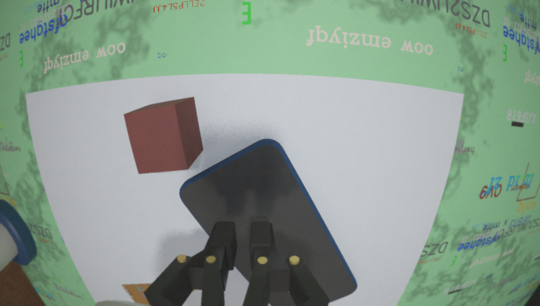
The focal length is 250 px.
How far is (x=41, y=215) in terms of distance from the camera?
18.6 cm

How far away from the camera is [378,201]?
0.171m

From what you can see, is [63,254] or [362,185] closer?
[362,185]

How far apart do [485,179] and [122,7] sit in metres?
0.314

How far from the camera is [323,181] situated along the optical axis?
0.544 feet

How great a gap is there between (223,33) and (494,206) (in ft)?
0.916

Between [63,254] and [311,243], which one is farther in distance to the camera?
[63,254]

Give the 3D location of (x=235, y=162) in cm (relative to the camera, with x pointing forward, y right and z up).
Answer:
(15.3, -2.1, -0.6)

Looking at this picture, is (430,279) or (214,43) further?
(430,279)

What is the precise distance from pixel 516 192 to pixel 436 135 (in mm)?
148

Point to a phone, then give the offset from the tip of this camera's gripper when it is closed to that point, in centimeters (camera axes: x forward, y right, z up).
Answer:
(276, 200), offset (1.2, 2.0, 1.9)

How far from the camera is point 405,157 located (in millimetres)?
160

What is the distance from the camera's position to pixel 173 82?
14.5cm

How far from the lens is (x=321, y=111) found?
15.1 centimetres

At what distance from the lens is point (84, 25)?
5.14 inches

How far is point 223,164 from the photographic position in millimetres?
154

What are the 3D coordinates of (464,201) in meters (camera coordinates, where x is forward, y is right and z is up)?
(0.174, 0.170, -0.043)

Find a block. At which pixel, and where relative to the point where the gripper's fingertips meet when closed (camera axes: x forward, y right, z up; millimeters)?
(164, 136), offset (-27, -38, 58)

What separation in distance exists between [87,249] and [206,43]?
0.734ft
